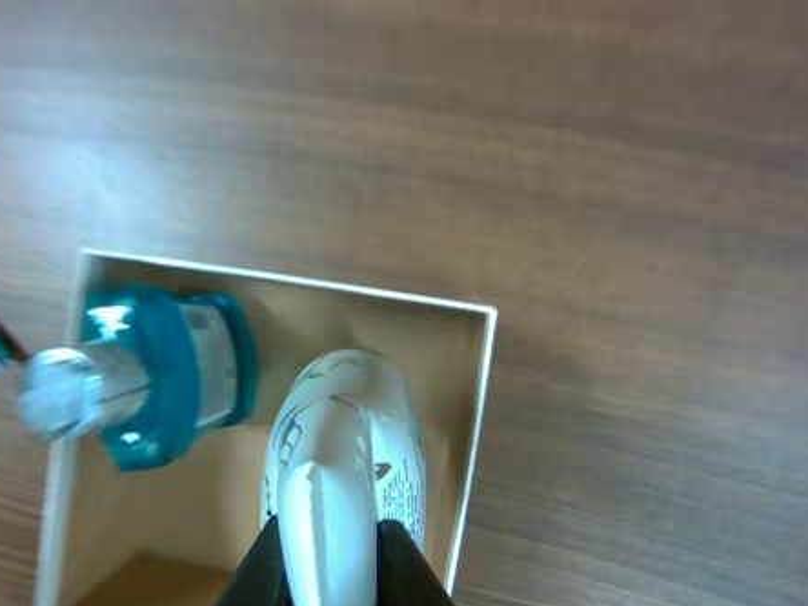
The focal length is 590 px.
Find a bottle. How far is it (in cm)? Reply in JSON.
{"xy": [153, 383], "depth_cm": 22.6}
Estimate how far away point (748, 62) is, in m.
0.326
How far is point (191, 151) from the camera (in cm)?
36.4
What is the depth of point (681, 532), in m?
0.334
